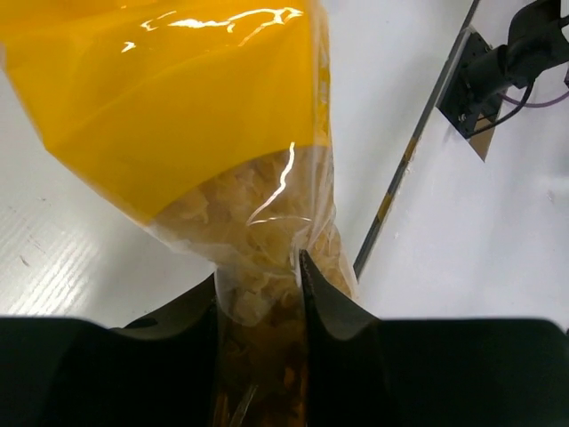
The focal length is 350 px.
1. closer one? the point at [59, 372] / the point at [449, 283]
point at [59, 372]
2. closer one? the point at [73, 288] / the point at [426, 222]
point at [73, 288]
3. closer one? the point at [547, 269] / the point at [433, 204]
point at [433, 204]
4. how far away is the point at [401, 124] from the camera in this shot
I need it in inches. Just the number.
19.1
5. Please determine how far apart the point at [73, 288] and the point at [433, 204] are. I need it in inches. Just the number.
17.3
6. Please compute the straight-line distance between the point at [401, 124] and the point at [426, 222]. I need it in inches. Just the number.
5.5
